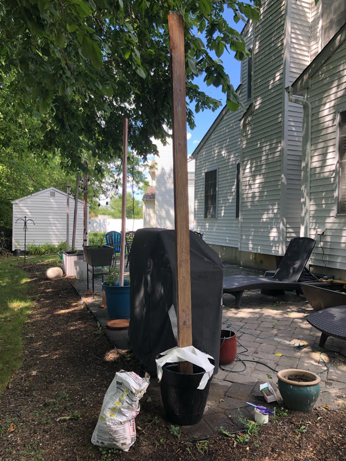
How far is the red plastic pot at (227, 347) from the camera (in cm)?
350.8
